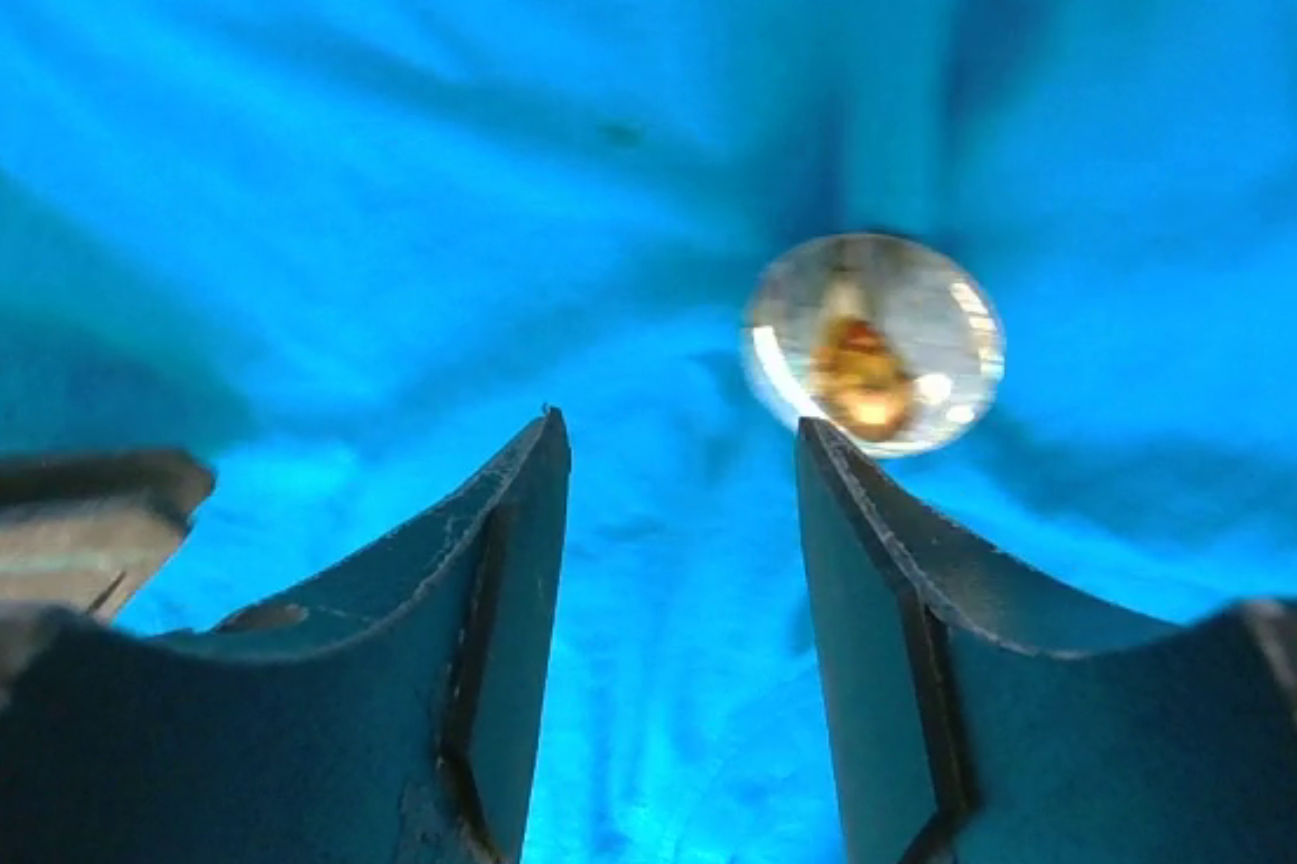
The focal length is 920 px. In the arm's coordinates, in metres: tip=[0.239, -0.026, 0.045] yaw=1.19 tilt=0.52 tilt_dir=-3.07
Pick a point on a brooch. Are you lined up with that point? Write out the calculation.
Brooch: at (874, 338)
Where the gripper would land: (719, 361)
Error right in the picture ≈ 0.029 m
Error up in the picture ≈ 0.012 m
Picture right, in the arm's axes = (cos(yaw), sin(yaw)) = (cos(1.19), sin(1.19)) = (0.372, 0.928)
Picture up, in the arm's axes = (-sin(yaw), cos(yaw)) = (-0.928, 0.372)
Move = error right × picture right + error up × picture up = 0.029 × (0.372, 0.928) + 0.012 × (-0.928, 0.372) = (0.000, 0.031) m
Target = tip + move = (0.239, -0.026) + (0.000, 0.031) = (0.239, 0.005) m
Distance to move = √(0.000² + 0.031²) = 0.031 m
Lined up (within 0.02 m)? 0.031 ≥ 0.02, so no
